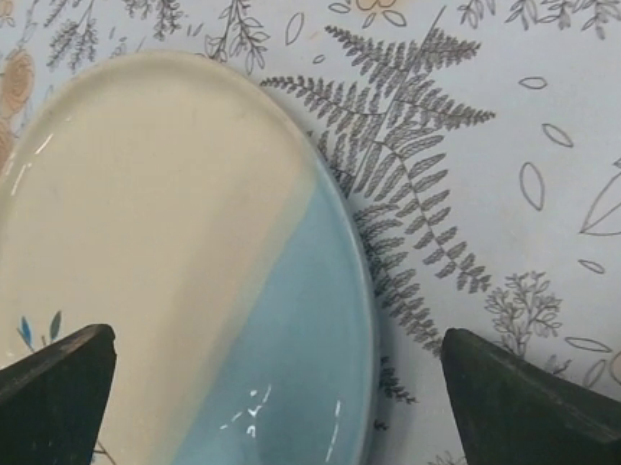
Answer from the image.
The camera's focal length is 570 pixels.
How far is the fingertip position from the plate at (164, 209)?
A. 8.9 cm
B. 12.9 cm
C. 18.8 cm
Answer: A.
